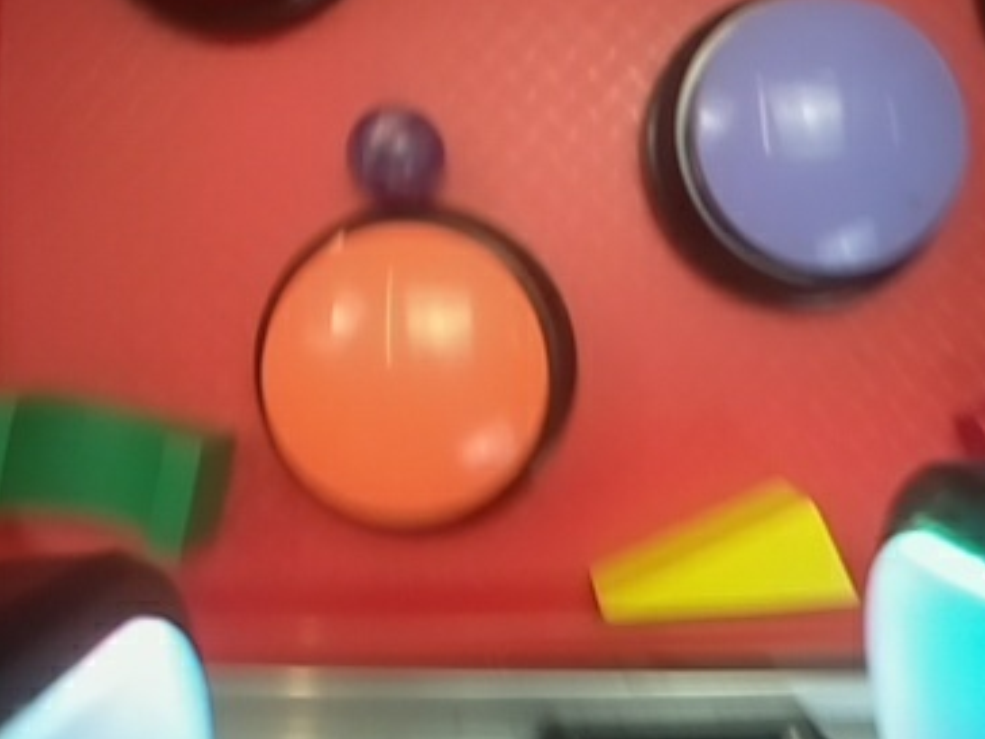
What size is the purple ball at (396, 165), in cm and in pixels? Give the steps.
Real size ≈ 2.5 cm
Edges: (396, 106), (396, 204)
Apparent size = 204 − 106 = 98 px
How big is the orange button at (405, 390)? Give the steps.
Real size ≈ 7.5 cm
Edges: (405, 220), (405, 526)
Apparent size = 526 − 220 = 306 px
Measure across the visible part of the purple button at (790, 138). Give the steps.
Real size ≈ 7.5 cm
Edges: (675, 138), (967, 138)
Apparent size = 967 − 675 = 292 px
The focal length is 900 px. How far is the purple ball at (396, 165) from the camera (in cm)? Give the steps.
Depth = focal length × real size / apparent size = 900 × 2.5 / 98 = 23.0 cm
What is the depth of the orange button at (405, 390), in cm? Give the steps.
Depth = focal length × real size / apparent size = 900 × 7.5 / 306 = 22.1 cm
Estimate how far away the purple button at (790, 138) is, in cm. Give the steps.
Depth = focal length × real size / apparent size = 900 × 7.5 / 292 = 23.1 cm
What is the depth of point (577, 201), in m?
0.25
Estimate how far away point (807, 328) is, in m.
0.25
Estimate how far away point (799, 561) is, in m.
0.23
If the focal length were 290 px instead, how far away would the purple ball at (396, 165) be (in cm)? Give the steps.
Depth = focal length × real size / apparent size = 290 × 2.5 / 98 = 7.4 cm
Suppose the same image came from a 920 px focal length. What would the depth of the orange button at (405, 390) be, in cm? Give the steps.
Depth = focal length × real size / apparent size = 920 × 7.5 / 306 = 22.5 cm
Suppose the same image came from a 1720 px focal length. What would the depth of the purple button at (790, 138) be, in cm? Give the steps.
Depth = focal length × real size / apparent size = 1720 × 7.5 / 292 = 44.2 cm
